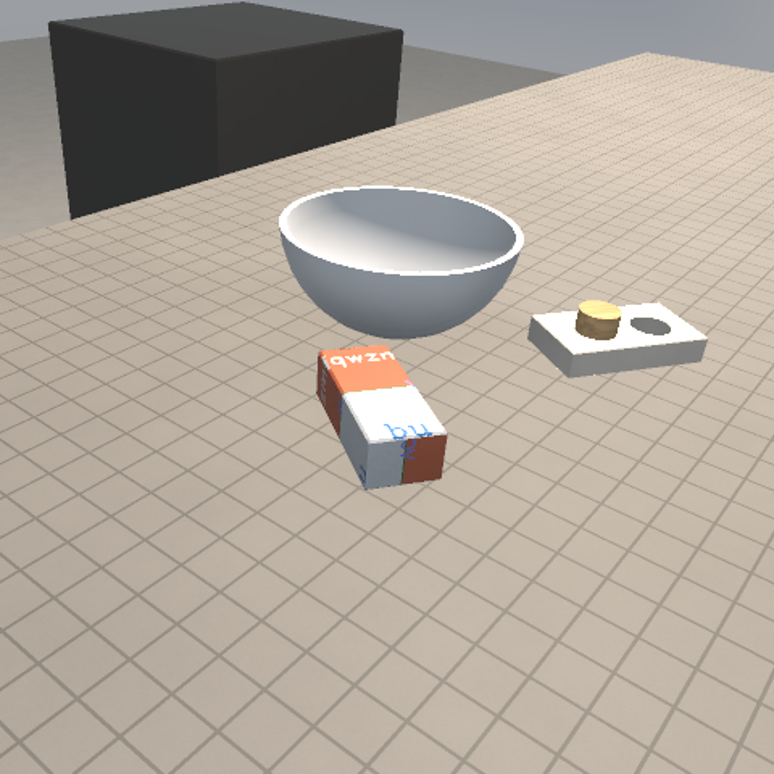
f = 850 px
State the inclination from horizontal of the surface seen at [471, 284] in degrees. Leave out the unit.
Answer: 79
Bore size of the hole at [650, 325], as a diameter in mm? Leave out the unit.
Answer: 17
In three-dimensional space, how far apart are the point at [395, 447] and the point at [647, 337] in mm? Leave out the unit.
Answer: 139
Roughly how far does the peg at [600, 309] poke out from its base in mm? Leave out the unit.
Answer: 9
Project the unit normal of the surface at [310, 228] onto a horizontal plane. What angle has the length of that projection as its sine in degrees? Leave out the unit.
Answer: 71
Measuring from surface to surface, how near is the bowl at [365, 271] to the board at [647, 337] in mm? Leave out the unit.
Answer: 18
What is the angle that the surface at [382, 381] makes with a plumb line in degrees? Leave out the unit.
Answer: 90
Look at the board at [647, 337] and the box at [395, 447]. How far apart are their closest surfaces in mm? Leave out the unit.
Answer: 74
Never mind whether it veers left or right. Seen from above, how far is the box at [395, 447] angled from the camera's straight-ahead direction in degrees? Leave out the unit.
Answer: 22
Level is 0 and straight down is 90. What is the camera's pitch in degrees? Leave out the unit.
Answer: 31
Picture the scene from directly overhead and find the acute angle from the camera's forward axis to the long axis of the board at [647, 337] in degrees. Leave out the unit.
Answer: 67
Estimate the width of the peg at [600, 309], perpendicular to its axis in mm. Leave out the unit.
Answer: 17
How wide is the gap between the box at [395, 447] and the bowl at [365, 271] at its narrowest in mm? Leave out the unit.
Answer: 17
